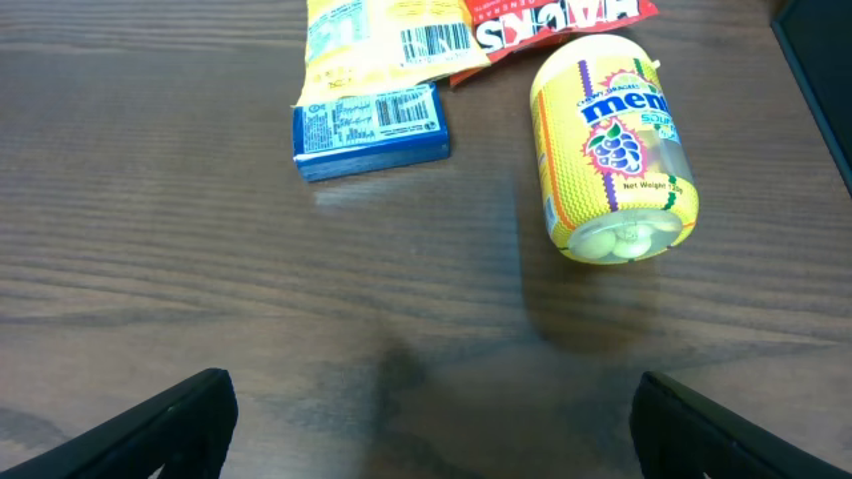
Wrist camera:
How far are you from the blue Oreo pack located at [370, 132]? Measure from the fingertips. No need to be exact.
Approximately 15 cm.
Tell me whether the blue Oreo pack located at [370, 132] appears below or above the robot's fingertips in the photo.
Above.
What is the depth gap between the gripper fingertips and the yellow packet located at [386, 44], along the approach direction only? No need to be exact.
Approximately 19 cm.
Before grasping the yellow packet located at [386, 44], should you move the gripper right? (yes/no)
No.
